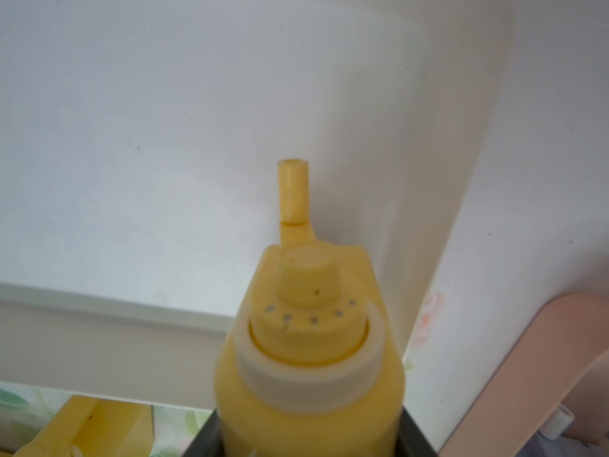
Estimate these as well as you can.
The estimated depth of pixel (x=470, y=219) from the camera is 15 centimetres.
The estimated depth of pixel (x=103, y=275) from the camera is 17 centimetres.
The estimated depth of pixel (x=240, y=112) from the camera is 13 centimetres.
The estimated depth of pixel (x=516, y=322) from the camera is 17 centimetres.
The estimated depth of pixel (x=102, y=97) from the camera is 13 centimetres.
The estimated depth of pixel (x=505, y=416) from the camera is 16 centimetres.
